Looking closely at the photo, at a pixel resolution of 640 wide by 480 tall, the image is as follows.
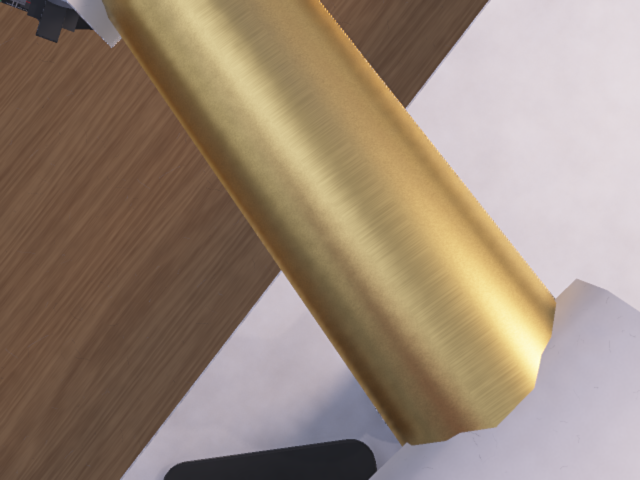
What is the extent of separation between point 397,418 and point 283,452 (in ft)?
1.979

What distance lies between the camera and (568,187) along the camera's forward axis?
0.894m

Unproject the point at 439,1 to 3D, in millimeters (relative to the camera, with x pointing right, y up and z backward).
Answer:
(221, 441, -1587)

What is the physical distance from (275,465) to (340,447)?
0.069 metres

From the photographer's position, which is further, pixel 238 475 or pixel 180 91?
pixel 238 475

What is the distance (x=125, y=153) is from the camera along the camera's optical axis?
62.02 inches

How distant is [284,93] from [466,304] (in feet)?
0.326

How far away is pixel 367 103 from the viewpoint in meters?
0.310

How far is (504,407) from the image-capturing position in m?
0.270

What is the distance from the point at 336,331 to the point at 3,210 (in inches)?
55.05

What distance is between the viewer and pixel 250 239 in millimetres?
1569

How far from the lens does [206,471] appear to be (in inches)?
34.33

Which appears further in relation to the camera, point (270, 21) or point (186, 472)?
point (186, 472)

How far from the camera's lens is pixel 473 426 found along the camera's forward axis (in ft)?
0.895

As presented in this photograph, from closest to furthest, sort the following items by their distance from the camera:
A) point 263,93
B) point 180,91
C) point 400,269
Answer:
point 400,269 < point 263,93 < point 180,91

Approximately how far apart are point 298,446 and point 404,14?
37.94 inches

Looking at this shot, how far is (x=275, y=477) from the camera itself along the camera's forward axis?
34.32 inches

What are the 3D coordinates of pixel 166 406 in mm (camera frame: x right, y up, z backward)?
(-278, -302, -1557)

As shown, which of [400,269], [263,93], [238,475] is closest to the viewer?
[400,269]

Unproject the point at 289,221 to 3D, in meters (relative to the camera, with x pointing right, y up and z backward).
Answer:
(-0.011, 0.007, -0.305)

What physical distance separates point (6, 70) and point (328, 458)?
1064 mm

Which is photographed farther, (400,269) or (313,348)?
(313,348)

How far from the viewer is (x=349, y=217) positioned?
29.3cm
